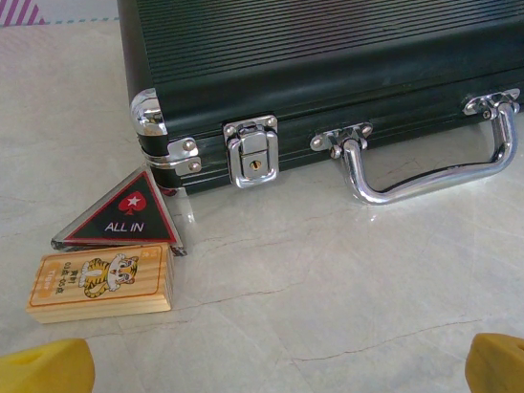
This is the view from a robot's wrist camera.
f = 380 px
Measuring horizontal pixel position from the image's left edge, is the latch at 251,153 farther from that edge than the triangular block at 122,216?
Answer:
Yes.
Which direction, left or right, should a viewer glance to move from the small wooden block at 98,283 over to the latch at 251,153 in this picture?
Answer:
Right.
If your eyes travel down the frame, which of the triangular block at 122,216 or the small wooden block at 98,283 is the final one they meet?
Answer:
The small wooden block.
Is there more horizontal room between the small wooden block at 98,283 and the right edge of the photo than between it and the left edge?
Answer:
Yes.
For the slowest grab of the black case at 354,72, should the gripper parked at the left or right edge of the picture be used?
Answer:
Left.
